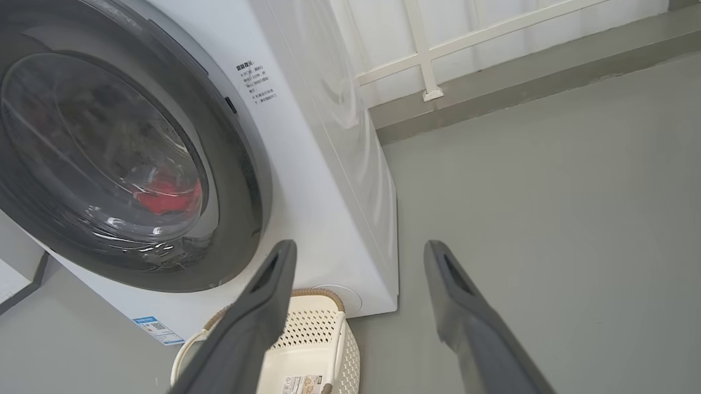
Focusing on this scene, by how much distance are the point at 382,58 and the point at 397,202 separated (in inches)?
25.27

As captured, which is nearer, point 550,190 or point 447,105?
point 550,190

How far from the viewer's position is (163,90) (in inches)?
13.35

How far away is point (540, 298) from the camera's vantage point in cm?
51.5

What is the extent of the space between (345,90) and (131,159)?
37.4 cm

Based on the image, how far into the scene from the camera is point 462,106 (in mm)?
1123

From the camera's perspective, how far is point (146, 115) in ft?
1.377

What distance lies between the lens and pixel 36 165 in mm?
467

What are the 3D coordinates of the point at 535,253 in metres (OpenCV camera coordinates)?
(0.343, 0.105, 0.589)

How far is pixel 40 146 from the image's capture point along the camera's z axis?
1.506 feet

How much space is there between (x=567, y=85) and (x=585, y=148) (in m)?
0.366

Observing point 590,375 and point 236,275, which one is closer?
point 590,375

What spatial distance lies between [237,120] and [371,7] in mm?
1019

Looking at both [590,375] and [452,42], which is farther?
[452,42]

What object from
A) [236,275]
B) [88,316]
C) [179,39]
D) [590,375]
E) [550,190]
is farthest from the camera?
[88,316]

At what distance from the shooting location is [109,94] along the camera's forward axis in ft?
1.308

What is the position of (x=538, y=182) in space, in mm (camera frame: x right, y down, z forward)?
(433, -34, 745)

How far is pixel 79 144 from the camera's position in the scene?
472 mm

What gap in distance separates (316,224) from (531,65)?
3.505ft

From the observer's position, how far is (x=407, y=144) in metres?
1.169

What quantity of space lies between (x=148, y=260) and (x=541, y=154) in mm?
899

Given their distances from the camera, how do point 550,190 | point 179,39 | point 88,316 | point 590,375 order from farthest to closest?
point 88,316 → point 550,190 → point 590,375 → point 179,39

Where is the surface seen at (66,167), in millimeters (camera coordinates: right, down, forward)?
(-444, -47, 494)
